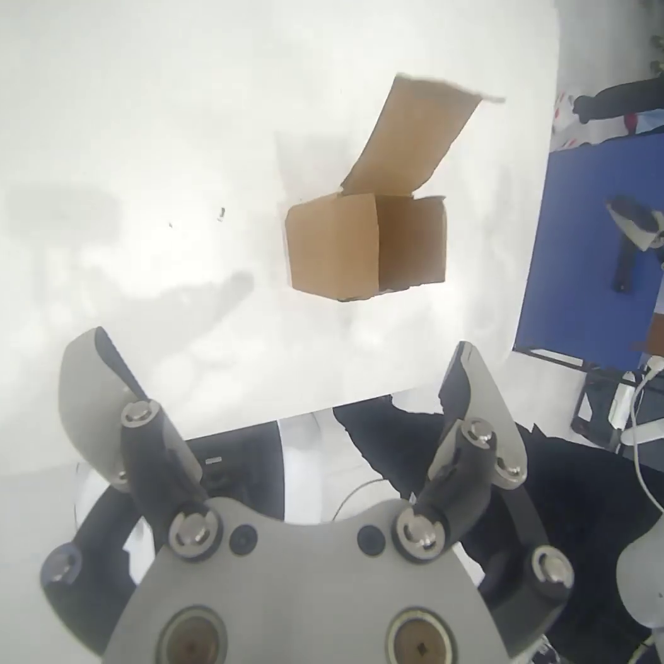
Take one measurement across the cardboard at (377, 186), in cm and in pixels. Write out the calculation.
Physical size ≈ 13.5 cm
Endpoints: (355, 298), (400, 75)
Size in the image = √((400 − 355)² + (298 − 75)²) = 227 px
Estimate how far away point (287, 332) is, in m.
0.317
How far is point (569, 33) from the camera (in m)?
1.392
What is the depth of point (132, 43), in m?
0.204
